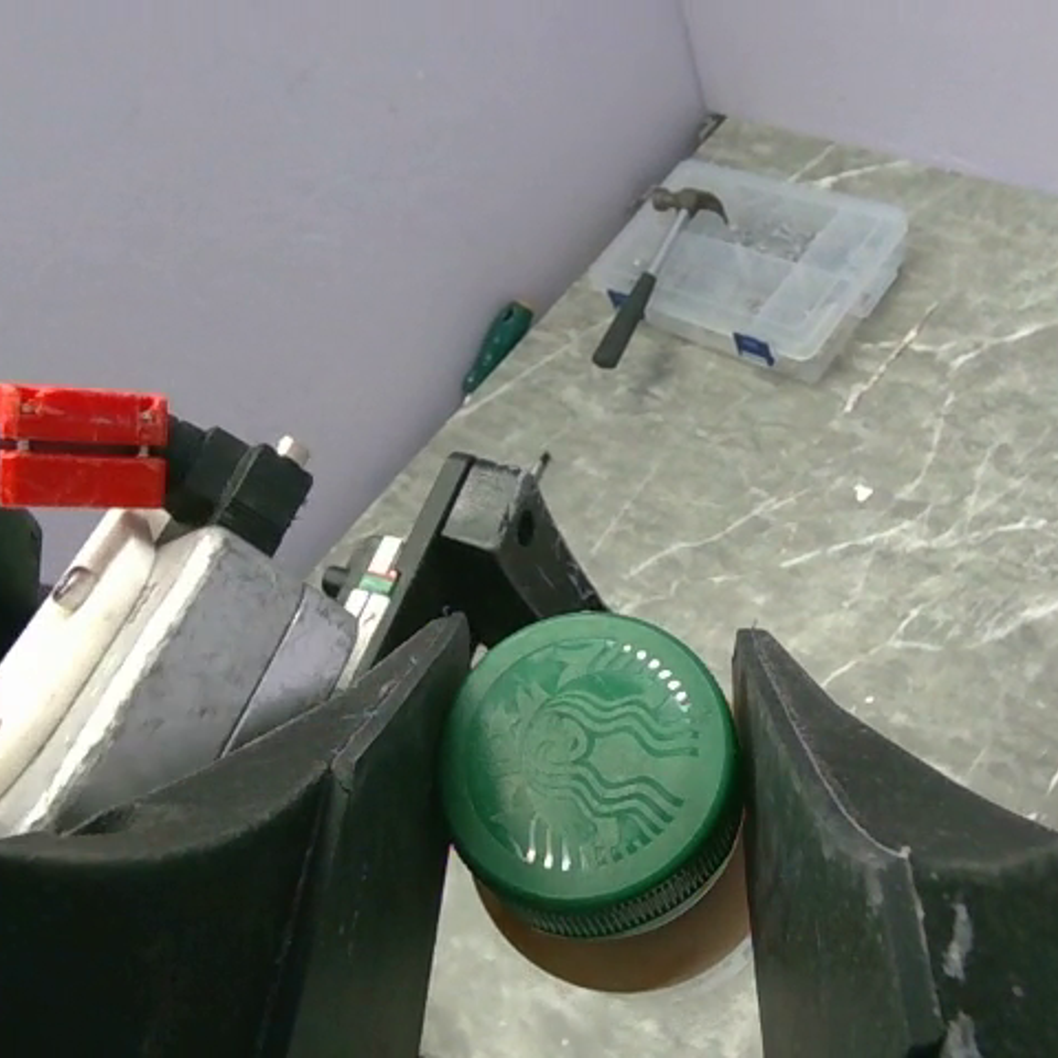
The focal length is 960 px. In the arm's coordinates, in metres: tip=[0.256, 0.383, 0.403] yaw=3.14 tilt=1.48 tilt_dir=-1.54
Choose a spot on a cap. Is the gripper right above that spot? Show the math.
Cap: pixel (589, 732)
Where the gripper would land: (922, 999)
Error right in the picture ≈ 0.006 m (measured in the arm's xy plane; from this camera angle, the point appears left of the landing spot)
Error up in the picture ≈ -0.022 m (measured in the arm's xy plane; from this camera angle, the point appears above the landing spot)
Picture right, in the arm's axes = (cos(yaw), sin(yaw)) = (cos(3.14), sin(3.14)) = (-1.000, 0.002)
Picture up, in the arm's axes = (-sin(yaw), cos(yaw)) = (-0.002, -1.000)
Move = error right × picture right + error up × picture up = 0.006 × (-1.000, 0.002) + (-0.022) × (-0.002, -1.000) = (-0.006, 0.022) m
New position = tip + move = (0.256, 0.383) + (-0.006, 0.022) = (0.250, 0.405) m
Length of the move = √((-0.006)² + 0.022²) = 0.023 m
Lined up (within 0.02 m)? 0.023 ≥ 0.02, so no
